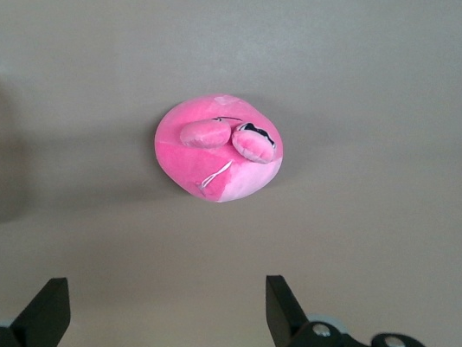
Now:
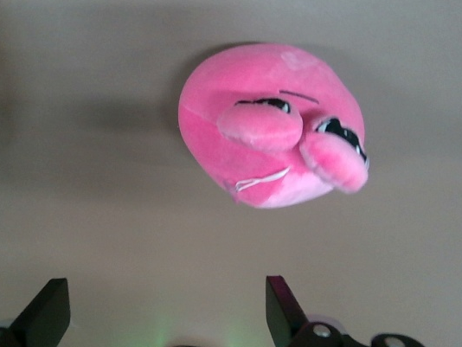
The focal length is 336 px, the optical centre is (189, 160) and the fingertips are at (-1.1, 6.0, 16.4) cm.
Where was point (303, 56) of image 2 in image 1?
[229, 98]
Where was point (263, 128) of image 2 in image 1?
[206, 129]
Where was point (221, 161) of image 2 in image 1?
[188, 169]
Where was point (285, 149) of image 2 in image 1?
[223, 143]
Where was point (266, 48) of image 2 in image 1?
[204, 97]
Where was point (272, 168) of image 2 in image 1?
[221, 164]
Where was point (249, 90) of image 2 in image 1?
[197, 119]
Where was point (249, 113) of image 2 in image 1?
[197, 124]
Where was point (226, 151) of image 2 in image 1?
[190, 160]
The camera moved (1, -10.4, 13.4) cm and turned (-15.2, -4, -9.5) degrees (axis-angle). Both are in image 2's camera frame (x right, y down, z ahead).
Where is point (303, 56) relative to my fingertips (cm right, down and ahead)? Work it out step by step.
Match in image 1: (229, 98)
Lens distortion: small
Corrected for the turn = (229, 98) rotated by (15.2, 4, 9.5) degrees = (276, 8)
Disparity in y = 8 - 56 = -48 px
Pixels from centre = 8 - 160 = -152 px
Depth = (focal length * move down - pixels from centre * move ahead) / disparity = (336 * (-10.4) - (-152) * 13.4) / (-48) = (-3494.4 - (-2036.8)) / (-48) = -1457.6 / (-48) = 30.4 cm
Right of the camera = (x - centre x) * depth / focal length = (303 - 189) * 30.4 / 336 = 10.3 cm
Down from the camera = (y - centre y) * depth / focal length = (56 - 160) * 30.4 / 336 = -9.4 cm
From the fingertips = (right, down, depth) - fingertips = (10.3, -9.4, 30.4) - (-1.1, 6.0, 16.4) = (11.4, -15.4, 14.0) cm
Is that point where the fingertips would close? no
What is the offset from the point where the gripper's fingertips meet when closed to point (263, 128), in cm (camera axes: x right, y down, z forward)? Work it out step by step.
Match in image 1: (206, 129)
Lens distortion: small
Corrected for the turn = (206, 129) rotated by (15.2, 4, 9.5) degrees = (244, 40)
Disparity in y = 40 - 128 = -88 px
Pixels from centre = 40 - 160 = -120 px
Depth = (focal length * move down - pixels from centre * move ahead) / disparity = (336 * (-10.4) - (-120) * 13.4) / (-88) = (-3494.4 - (-1608)) / (-88) = -1886.4 / (-88) = 21.4 cm
Right of the camera = (x - centre x) * depth / focal length = (263 - 189) * 21.4 / 336 = 4.7 cm
Down from the camera = (y - centre y) * depth / focal length = (128 - 160) * 21.4 / 336 = -2.0 cm
From the fingertips = (right, down, depth) - fingertips = (4.7, -2.0, 21.4) - (-1.1, 6.0, 16.4) = (5.8, -8.0, 5.0) cm
Is that point where the fingertips would close? no
